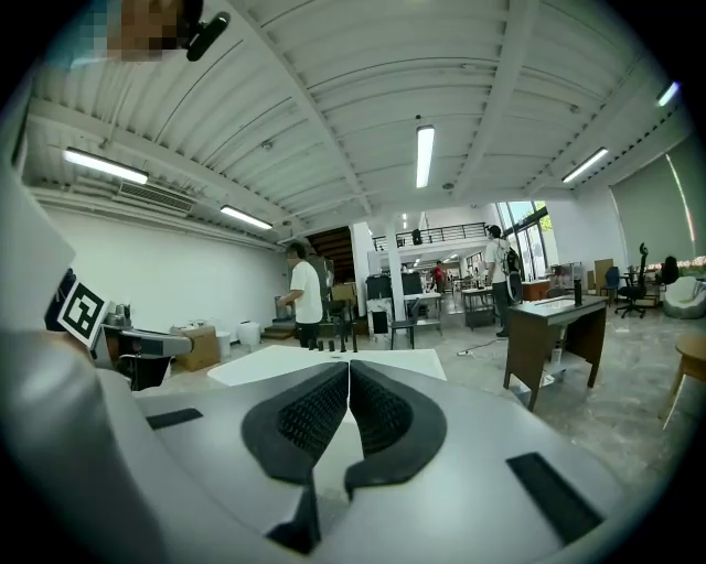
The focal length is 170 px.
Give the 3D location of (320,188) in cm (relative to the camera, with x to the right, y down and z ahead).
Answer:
(-53.3, -156.6, 269.3)

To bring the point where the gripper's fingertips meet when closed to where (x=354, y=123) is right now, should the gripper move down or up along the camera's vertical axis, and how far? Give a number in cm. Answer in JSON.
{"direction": "up", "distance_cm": 177.9}

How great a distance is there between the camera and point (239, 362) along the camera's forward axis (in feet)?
3.475

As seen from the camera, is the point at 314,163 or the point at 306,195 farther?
the point at 306,195

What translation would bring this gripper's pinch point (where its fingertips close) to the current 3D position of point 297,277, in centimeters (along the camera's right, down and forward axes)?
(-54.6, -5.9, 156.4)

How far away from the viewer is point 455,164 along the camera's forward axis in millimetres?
2130

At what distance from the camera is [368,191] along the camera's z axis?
292.4 cm

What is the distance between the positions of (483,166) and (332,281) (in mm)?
4110

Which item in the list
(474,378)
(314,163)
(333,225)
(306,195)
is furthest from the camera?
(333,225)

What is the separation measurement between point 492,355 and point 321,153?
3.436 metres

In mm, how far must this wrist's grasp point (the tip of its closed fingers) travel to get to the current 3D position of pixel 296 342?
3731

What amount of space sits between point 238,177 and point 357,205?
7.862 feet

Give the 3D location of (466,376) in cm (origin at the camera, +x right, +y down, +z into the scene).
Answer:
(120.2, 103.0, 137.4)

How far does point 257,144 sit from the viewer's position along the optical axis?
1.516 metres

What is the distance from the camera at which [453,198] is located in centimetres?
300.9

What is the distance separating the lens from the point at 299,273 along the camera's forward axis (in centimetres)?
167.7

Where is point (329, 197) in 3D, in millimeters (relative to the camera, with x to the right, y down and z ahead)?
(-414, -1546, 3005)

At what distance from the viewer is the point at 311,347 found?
1332mm

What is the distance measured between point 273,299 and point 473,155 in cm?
552.9

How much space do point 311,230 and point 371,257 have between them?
2042 mm

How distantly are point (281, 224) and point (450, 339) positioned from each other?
13.027 ft

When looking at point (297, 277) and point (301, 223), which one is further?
point (301, 223)

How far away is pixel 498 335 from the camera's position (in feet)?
6.956

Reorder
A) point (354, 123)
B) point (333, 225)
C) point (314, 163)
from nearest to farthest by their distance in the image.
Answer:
point (354, 123)
point (314, 163)
point (333, 225)

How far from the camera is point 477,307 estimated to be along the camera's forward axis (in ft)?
9.140

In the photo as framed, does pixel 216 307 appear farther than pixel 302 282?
Yes

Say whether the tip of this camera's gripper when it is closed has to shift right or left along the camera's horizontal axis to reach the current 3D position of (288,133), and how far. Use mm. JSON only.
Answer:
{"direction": "left", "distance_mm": 700}
